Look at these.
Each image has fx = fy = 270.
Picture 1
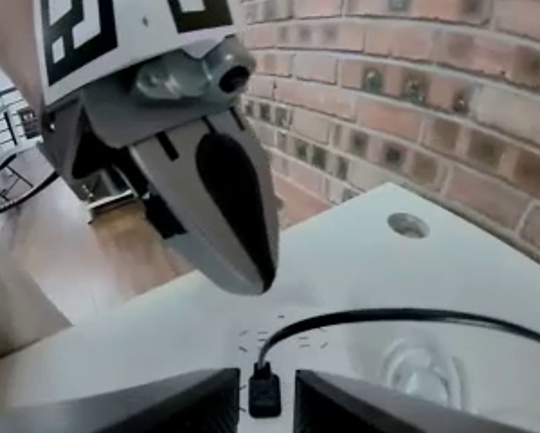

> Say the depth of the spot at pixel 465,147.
0.325 meters.
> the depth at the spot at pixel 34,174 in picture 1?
2.344 meters.
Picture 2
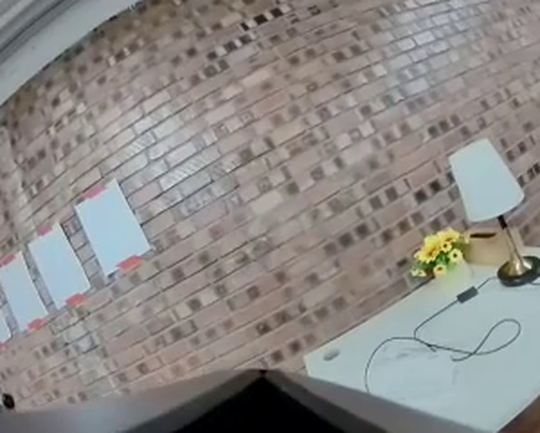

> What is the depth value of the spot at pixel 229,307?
0.883 meters.
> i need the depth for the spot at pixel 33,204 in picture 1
1.955 meters.
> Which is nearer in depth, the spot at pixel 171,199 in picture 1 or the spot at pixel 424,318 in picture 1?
The spot at pixel 171,199 in picture 1.
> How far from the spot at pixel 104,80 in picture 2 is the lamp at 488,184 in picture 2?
1.335 meters.
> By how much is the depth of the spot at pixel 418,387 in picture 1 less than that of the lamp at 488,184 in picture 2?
0.400 meters.
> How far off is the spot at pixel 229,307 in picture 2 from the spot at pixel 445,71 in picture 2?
1.246 meters.
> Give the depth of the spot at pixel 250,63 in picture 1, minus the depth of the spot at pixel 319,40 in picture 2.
-0.815 meters.
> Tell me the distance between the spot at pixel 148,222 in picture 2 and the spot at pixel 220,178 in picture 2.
0.300 meters.
